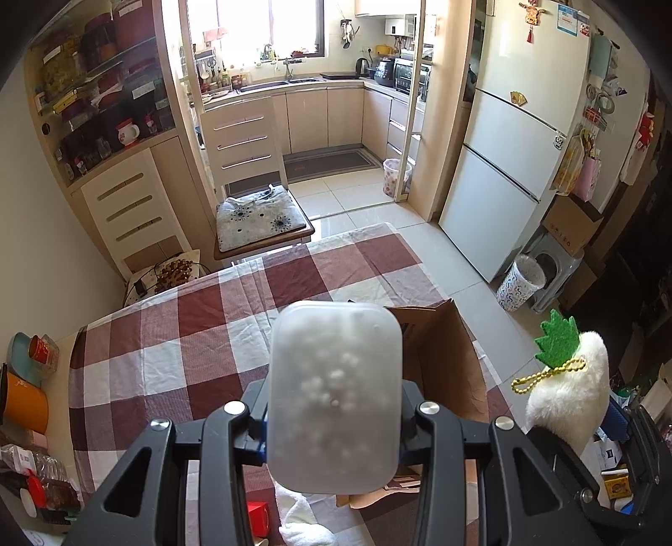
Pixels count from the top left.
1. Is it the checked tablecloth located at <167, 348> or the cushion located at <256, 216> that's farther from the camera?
cushion
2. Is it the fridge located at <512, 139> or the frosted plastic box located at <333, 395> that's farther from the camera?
fridge
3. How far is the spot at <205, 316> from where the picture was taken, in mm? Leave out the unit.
474
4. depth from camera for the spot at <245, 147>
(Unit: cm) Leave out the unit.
117.6
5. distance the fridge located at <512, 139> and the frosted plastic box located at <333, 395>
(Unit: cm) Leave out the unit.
147.1
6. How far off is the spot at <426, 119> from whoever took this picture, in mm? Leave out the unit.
1344
